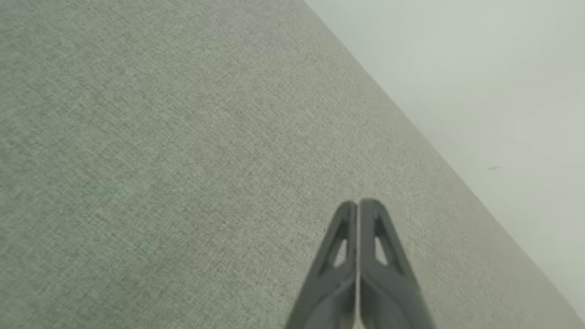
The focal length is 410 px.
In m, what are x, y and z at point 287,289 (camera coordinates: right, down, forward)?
(-0.002, 0.070, 0.226)

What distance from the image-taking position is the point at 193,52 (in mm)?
295

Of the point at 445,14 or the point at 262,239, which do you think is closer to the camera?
the point at 262,239

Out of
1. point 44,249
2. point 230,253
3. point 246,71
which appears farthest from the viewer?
point 246,71

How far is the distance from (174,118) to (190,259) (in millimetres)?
86

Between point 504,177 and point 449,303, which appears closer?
point 449,303

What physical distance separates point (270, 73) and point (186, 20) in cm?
7.2

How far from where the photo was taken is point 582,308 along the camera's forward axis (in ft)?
2.370

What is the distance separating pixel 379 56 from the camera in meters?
0.628

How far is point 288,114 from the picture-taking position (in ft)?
1.073

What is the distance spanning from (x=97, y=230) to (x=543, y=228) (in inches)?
28.64

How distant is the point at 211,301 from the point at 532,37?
56.9 centimetres

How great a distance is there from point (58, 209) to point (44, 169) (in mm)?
19

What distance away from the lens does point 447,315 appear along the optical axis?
31.7cm

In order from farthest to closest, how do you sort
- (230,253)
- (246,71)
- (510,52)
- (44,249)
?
(510,52) → (246,71) → (230,253) → (44,249)

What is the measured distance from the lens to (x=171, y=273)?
0.195 metres

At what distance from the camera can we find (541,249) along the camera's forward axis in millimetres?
693

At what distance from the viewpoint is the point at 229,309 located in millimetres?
201

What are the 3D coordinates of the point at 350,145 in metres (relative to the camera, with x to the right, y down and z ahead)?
(0.053, -0.017, 0.367)

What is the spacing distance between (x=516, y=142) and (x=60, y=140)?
0.627m

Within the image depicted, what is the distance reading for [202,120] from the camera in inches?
10.27

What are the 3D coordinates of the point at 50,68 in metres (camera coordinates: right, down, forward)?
(-0.115, -0.046, 0.217)

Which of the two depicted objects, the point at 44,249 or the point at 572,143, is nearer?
the point at 44,249
